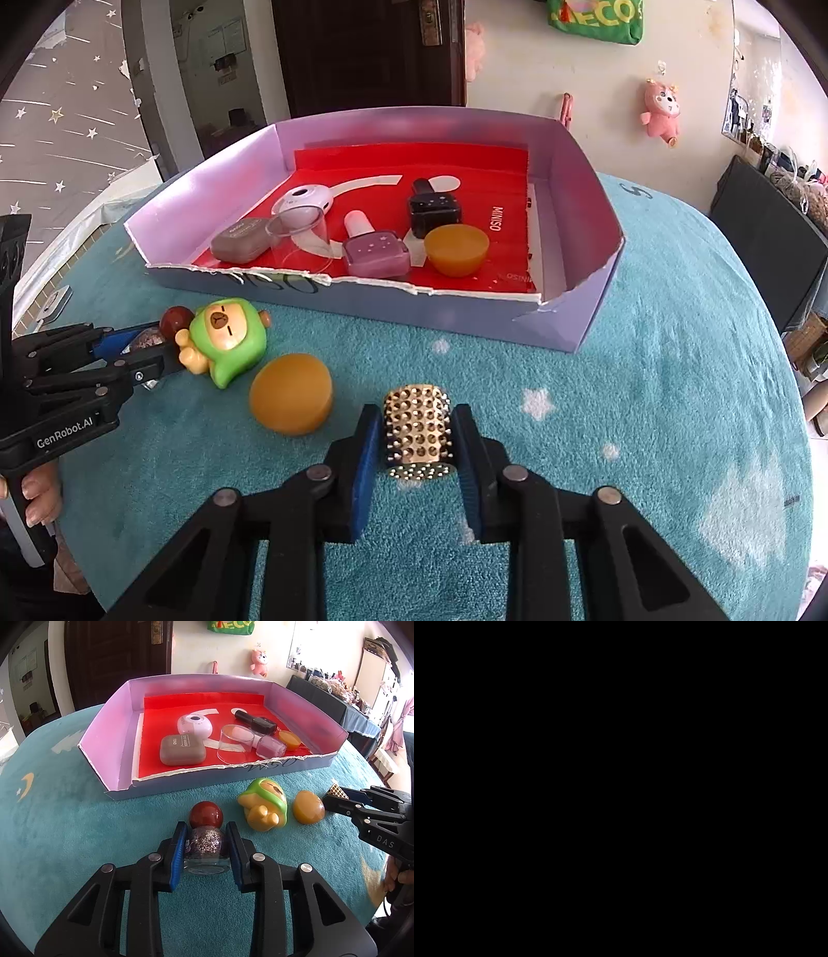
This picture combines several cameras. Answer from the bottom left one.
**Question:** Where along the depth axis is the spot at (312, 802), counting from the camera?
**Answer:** About 13.0 centimeters.

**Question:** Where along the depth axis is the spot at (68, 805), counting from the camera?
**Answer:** About 12.4 centimeters.

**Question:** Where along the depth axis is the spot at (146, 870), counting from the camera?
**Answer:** About 6.3 centimeters.

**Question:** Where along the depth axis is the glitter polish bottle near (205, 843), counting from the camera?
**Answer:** About 9.2 centimeters.

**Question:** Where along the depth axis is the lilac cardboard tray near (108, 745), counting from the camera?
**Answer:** About 13.7 centimeters.

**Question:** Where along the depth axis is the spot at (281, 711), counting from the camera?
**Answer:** About 28.4 centimeters.

